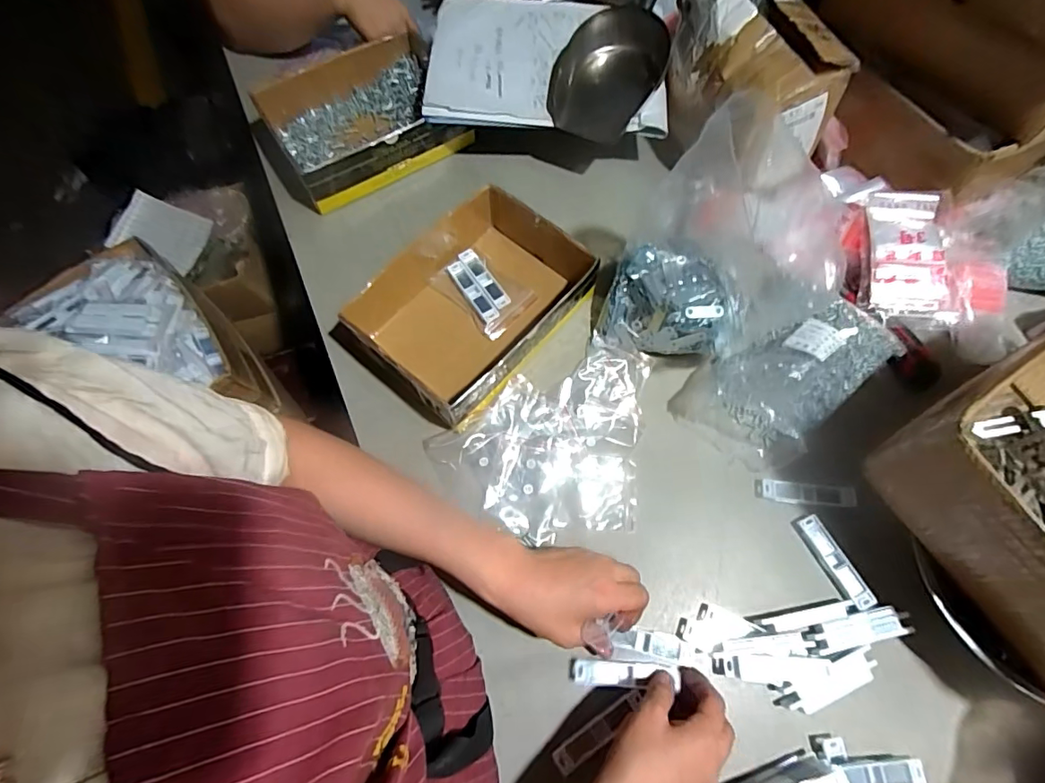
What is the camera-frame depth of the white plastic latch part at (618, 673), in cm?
47.5
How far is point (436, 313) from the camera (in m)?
0.57
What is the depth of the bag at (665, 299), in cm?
59.1
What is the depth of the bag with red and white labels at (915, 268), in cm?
61.5
